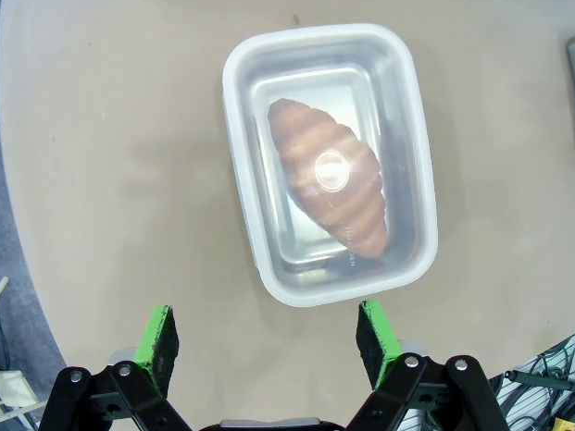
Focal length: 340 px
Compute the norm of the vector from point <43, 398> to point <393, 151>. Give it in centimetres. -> Around 199.8 centimetres, point to point.
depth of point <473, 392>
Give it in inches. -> Point <473, 392> sits about 2.9 inches away.
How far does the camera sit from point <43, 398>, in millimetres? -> Looks like 1261 millimetres.
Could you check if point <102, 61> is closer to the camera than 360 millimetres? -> Yes
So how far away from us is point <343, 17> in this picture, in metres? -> Maybe 0.261 metres.
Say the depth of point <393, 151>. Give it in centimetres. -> The depth is 27.7 centimetres.
